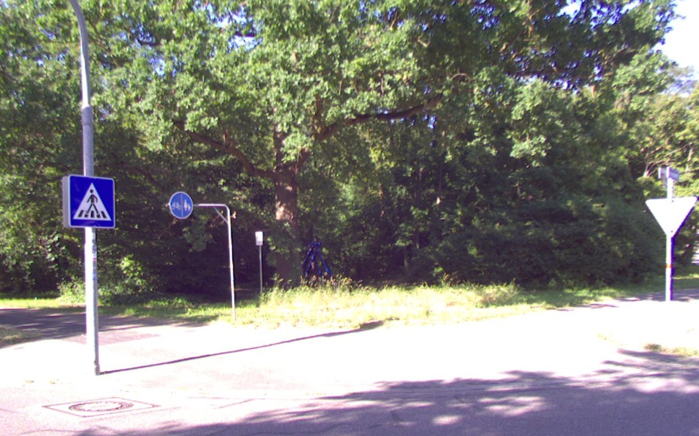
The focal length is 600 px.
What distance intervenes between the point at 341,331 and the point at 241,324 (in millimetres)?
2500

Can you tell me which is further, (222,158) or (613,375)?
(222,158)

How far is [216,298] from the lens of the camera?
24.7m

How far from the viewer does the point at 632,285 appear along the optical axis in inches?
1130

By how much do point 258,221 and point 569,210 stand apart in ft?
49.0

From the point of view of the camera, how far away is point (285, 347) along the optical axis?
1138cm

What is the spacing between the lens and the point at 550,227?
2844cm

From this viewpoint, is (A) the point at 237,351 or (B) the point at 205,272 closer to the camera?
(A) the point at 237,351

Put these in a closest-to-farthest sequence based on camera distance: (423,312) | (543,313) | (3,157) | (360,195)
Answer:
(423,312)
(543,313)
(3,157)
(360,195)

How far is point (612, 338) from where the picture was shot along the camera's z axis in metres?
12.4

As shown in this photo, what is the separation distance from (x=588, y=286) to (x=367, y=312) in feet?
48.6

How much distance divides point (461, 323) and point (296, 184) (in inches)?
450

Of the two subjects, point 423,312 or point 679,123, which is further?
point 679,123

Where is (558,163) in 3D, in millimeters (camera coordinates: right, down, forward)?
(10919, -2728, 34258)

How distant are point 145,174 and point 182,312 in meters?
4.64

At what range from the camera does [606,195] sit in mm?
34995

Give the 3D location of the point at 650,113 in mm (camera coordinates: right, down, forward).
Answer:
(8094, -2711, 17987)

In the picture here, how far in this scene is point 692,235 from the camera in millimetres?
40104

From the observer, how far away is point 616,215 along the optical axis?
28.5m

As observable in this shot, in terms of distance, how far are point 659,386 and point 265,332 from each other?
299 inches

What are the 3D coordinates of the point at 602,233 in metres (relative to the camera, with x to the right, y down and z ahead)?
(10.91, 0.72, 28.23)

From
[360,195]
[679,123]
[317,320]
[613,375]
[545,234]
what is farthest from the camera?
[360,195]

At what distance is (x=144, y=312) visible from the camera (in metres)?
17.7
